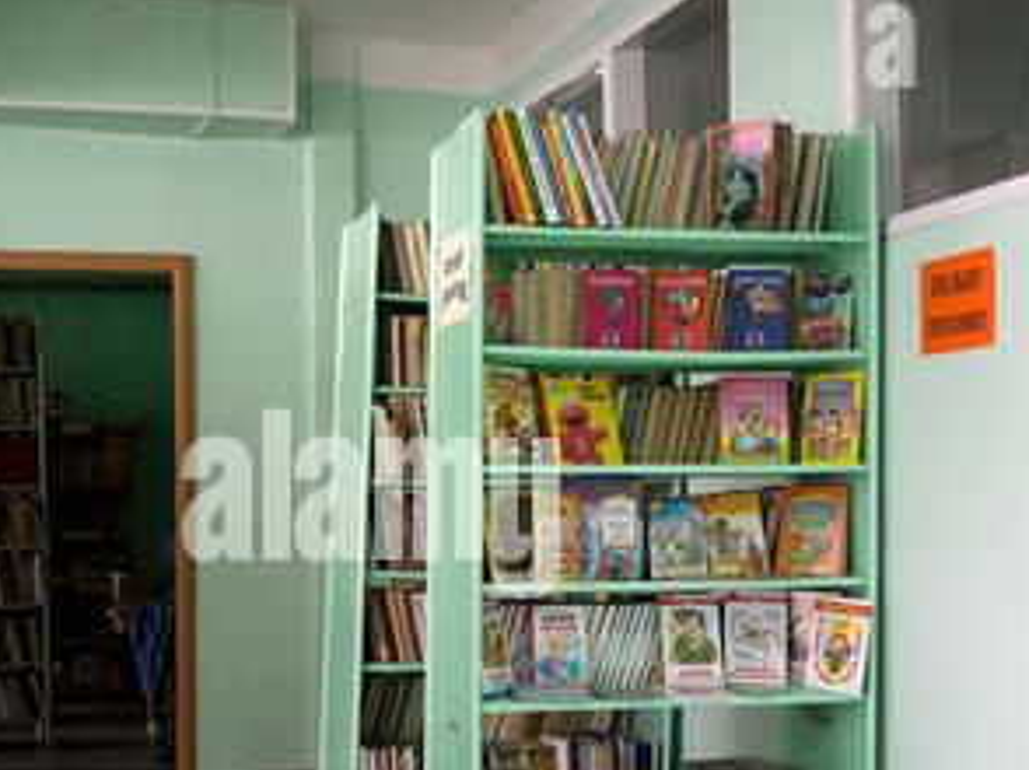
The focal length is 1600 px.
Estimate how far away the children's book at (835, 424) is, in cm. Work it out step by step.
Edges: (833, 370), (830, 465)
Physical span ≈ 25.7 cm
Apparent span = √((833 − 830)² + (465 − 370)²) = 95 px
Depth = focal length × physical span / apparent span = 1600 × 25.7 / 95 = 432.8 cm
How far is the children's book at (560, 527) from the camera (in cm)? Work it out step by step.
Edges: (556, 486), (555, 583)
Physical span ≈ 25.8 cm
Apparent span = √((556 − 555)² + (583 − 486)²) = 97 px
Depth = focal length × physical span / apparent span = 1600 × 25.8 / 97 = 425.6 cm
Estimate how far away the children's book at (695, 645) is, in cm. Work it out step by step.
Edges: (690, 597), (692, 692)
Physical span ≈ 26.1 cm
Apparent span = √((692 − 690)² + (692 − 597)²) = 95 px
Depth = focal length × physical span / apparent span = 1600 × 26.1 / 95 = 439.6 cm
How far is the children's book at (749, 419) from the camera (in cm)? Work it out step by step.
Edges: (753, 374), (753, 463)
Physical span ≈ 24.2 cm
Apparent span = 463 − 374 = 89 px
Depth = focal length × physical span / apparent span = 1600 × 24.2 / 89 = 435.1 cm
